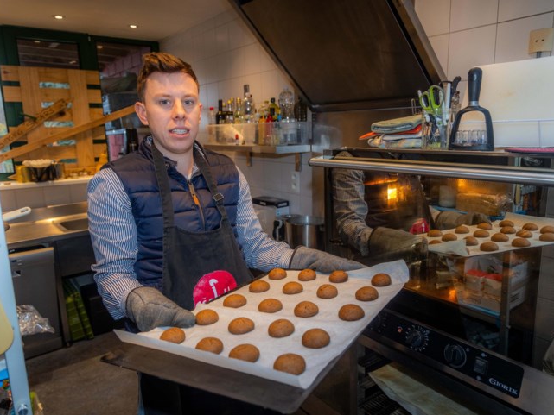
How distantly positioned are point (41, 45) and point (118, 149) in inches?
39.7

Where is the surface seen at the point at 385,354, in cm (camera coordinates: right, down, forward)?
(28, 38, 101)

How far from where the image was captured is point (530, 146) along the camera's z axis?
1.08 metres

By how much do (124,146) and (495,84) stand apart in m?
3.15

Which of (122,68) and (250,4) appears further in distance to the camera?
(122,68)

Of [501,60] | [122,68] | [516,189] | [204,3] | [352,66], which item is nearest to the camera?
[516,189]

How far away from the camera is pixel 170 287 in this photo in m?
1.13

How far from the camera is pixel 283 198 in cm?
259

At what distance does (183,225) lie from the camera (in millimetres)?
1175

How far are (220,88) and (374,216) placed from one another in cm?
225

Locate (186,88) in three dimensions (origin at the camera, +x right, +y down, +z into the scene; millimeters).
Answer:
(-271, -356, 1171)

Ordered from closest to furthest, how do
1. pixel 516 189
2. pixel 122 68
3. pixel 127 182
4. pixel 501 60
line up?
pixel 516 189 → pixel 127 182 → pixel 501 60 → pixel 122 68

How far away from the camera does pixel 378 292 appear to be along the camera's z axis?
102 cm

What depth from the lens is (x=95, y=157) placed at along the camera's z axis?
3501 millimetres

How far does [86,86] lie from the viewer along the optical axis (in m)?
3.37

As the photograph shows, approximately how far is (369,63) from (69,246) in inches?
82.0

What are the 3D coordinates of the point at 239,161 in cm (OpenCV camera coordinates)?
(-29, -36, 306)

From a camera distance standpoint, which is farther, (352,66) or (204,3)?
(204,3)

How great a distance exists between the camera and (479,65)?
1376mm

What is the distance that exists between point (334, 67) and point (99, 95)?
250 centimetres

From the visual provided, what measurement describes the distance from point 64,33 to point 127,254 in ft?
9.65

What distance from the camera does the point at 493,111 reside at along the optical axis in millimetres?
1169

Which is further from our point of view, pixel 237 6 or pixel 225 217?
pixel 237 6
